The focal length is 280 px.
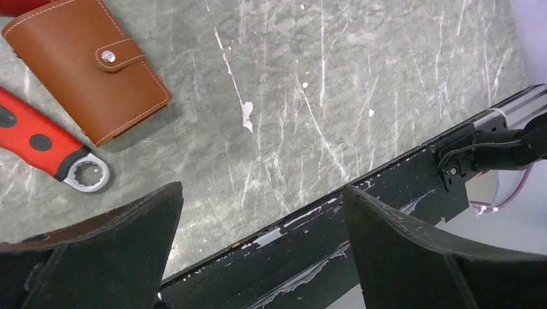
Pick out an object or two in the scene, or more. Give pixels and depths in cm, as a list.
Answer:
- brown leather card holder [87,64]: 21.4 cm
- table [323,96]: 34.3 cm
- red-handled wrench [39,138]: 21.2 cm

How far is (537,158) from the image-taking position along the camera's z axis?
36.3 cm

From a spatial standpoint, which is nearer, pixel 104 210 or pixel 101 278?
pixel 101 278

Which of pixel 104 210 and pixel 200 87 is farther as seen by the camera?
pixel 200 87

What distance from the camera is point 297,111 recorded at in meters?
0.326

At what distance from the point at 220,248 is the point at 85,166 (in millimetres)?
144

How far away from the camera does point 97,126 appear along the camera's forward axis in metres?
0.220

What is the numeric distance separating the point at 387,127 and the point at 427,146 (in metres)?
0.088

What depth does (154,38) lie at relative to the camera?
262 mm

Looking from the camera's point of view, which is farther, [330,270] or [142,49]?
[330,270]

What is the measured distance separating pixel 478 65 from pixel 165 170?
54.3 centimetres

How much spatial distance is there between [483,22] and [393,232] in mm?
593

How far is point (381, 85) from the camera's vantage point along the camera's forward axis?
384mm

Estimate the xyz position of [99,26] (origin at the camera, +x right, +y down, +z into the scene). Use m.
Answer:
(-0.138, -0.103, 0.219)

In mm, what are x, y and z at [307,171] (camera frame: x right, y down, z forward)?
(41, 18, 330)

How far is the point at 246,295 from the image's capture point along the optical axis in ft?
0.959

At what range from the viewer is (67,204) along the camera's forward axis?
231 millimetres

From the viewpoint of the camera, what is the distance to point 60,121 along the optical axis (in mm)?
230
